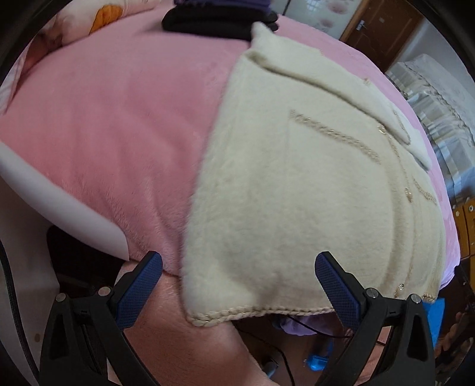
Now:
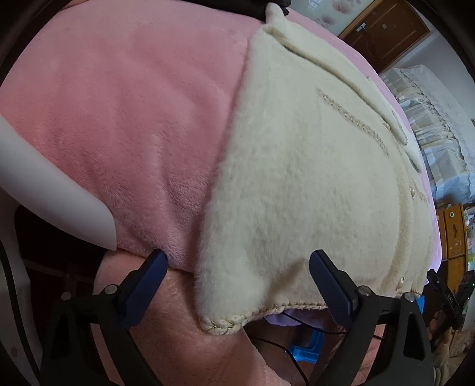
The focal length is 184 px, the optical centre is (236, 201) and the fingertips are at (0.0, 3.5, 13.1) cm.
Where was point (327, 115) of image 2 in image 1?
[297, 135]
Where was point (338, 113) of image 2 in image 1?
[313, 130]
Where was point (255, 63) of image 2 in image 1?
[225, 100]
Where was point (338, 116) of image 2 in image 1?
[312, 133]
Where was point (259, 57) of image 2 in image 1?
[230, 92]
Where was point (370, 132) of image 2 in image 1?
[353, 142]
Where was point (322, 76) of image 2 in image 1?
[303, 92]
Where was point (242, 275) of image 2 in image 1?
[215, 279]
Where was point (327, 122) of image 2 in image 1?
[296, 143]
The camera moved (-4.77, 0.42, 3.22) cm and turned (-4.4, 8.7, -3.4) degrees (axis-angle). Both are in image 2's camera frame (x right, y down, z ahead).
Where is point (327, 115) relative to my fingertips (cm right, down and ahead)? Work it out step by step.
In image 1: (297, 135)
Lens distortion: too large to triangulate
Depth ≈ 15.1 cm
Right of the camera ≈ 9.0 cm
Down from the camera ≈ -8.5 cm
From the fingertips = (right, down, depth) - fingertips = (9.0, -8.5, 15.1) - (0.0, 3.5, 13.1) = (9.0, -12.0, 2.0) cm
Would closing now pinch that exact spot? no
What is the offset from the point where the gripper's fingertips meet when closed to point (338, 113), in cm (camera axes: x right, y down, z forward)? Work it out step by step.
In image 1: (313, 130)
Lens distortion: too large to triangulate
Depth ≈ 16.3 cm
Right of the camera ≈ 11.3 cm
Down from the camera ≈ -9.7 cm
From the fingertips = (right, down, depth) - fingertips = (11.3, -9.7, 16.3) - (0.0, 3.5, 13.1) = (11.3, -13.2, 3.2) cm
Would closing now pinch that exact spot? no
